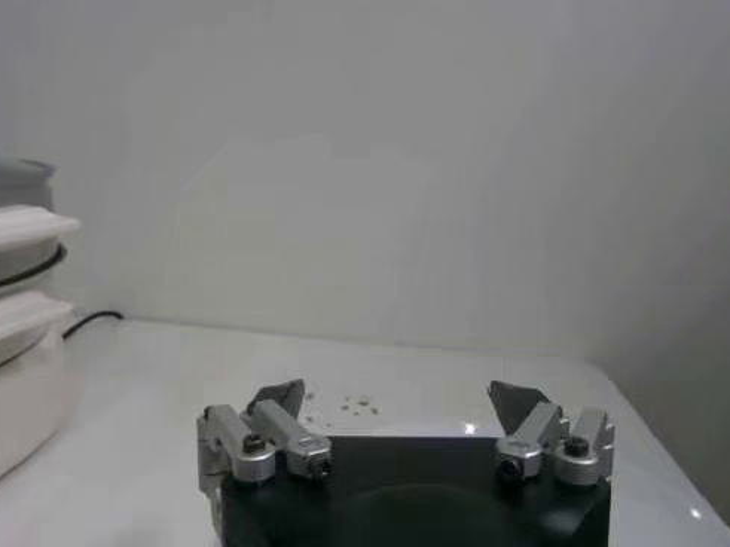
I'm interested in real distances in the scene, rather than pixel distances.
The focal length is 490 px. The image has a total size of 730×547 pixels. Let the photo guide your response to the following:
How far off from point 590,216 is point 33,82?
0.70 metres

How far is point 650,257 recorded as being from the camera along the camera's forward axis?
1.883ft

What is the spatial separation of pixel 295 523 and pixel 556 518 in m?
0.07

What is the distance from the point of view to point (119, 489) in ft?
1.19

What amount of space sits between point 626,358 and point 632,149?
0.854ft

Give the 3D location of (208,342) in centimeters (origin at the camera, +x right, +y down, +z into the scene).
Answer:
(-19.6, 8.7, 61.5)

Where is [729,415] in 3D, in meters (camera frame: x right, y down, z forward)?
(0.474, 0.185, 0.616)

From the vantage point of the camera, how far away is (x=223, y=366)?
0.56 metres

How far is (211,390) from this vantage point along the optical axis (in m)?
0.50

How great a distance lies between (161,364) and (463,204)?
39.5 cm

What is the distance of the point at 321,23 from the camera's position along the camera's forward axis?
0.55 m

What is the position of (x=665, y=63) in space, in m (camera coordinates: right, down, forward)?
(0.327, -0.229, 0.519)

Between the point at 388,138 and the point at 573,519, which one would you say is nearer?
the point at 573,519

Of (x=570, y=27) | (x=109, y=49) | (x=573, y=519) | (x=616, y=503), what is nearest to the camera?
(x=573, y=519)

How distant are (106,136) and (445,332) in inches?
19.57

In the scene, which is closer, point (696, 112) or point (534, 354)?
point (696, 112)

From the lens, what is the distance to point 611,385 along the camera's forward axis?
0.55 m

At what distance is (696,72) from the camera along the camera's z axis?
51.8 centimetres

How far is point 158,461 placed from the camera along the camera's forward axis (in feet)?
1.29

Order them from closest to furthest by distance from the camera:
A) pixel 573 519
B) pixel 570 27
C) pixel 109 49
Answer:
pixel 573 519
pixel 570 27
pixel 109 49

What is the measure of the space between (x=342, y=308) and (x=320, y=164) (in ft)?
0.61

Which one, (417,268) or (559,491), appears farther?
(417,268)

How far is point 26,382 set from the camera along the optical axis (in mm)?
361
